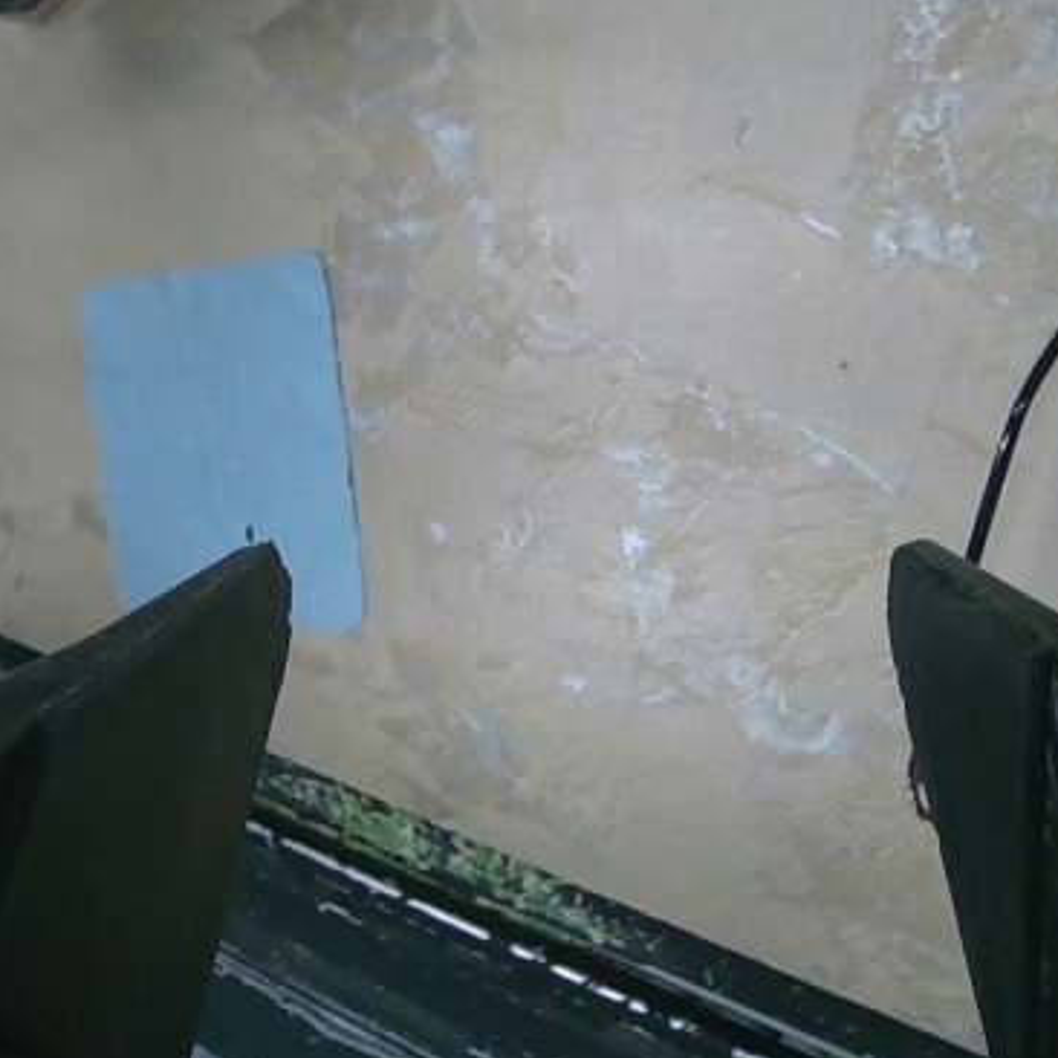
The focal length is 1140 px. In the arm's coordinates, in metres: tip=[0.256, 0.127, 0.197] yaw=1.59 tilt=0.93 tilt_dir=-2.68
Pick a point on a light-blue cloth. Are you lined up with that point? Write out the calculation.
Light-blue cloth: at (209, 365)
Where the gripper would land if it went straight down: (949, 451)
Offset right in the image: about -0.278 m
Offset up in the image: about 0.023 m
Image right, in the arm's axes = (cos(yaw), sin(yaw)) = (cos(1.59), sin(1.59)) = (-0.019, 1.000)
Image up, in the arm's axes = (-sin(yaw), cos(yaw)) = (-1.000, -0.019)
Move = offset right * image right + offset up * image up = -0.278 * (-0.019, 1.000) + 0.023 * (-1.000, -0.019) = (-0.018, -0.278) m
New position = tip + move = (0.256, 0.127) + (-0.018, -0.278) = (0.238, -0.151) m
Distance to move = sqrt((-0.018)^2 + (-0.278)^2) = 0.279 m
Lined up (within 0.02 m)? 0.279 >= 0.02, so no
